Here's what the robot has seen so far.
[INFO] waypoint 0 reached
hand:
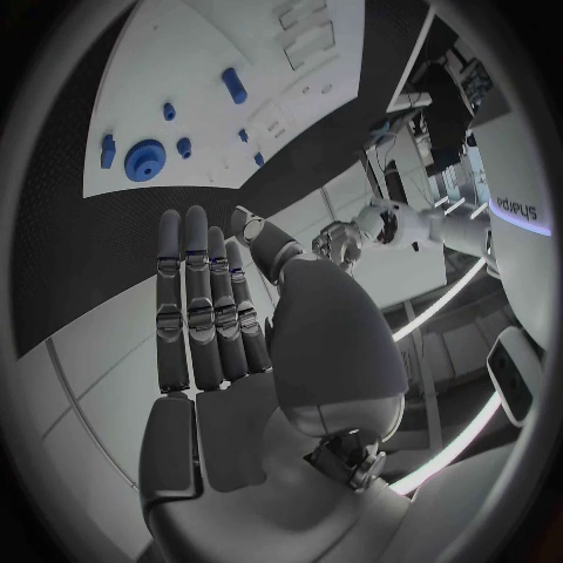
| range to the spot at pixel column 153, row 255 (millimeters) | 475 |
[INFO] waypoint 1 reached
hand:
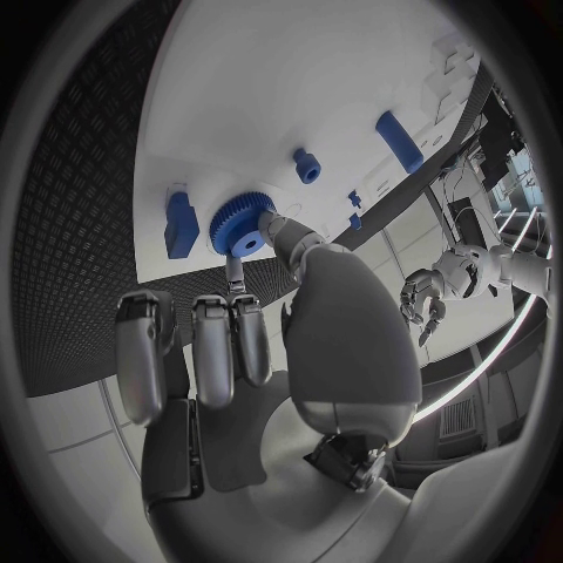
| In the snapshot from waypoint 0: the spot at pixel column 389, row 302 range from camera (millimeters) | 1458 |
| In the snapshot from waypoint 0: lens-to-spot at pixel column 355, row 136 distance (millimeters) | 521 |
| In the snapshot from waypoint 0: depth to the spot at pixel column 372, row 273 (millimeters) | 1505 |
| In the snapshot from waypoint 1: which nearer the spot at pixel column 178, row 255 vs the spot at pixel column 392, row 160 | spot at pixel column 178, row 255 |
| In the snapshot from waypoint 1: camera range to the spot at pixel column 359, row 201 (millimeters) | 199 |
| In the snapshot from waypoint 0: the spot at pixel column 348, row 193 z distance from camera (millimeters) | 1334 |
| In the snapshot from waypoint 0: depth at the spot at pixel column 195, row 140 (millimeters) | 197 |
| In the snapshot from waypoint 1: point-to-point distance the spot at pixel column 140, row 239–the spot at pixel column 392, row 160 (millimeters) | 279 |
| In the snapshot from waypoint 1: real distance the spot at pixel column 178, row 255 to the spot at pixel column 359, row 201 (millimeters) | 226 |
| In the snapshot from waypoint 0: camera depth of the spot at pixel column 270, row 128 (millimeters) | 264 |
